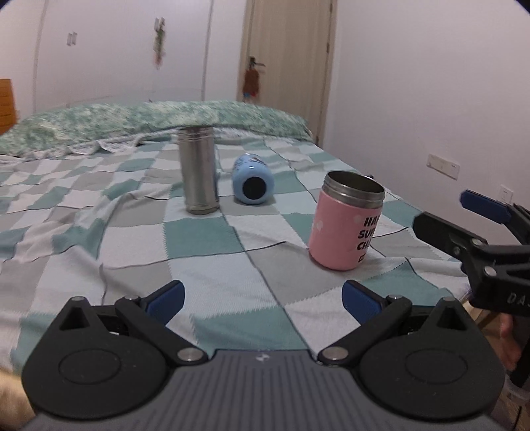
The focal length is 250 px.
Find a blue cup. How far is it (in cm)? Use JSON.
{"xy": [252, 179], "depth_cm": 43.2}
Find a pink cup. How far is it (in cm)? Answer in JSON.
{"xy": [346, 225], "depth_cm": 26.2}
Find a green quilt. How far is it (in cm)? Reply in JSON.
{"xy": [149, 121], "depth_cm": 85.3}
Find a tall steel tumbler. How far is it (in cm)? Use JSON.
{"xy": [198, 171], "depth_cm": 37.9}
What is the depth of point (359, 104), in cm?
179.0
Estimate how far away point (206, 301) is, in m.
0.230
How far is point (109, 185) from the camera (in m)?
0.474
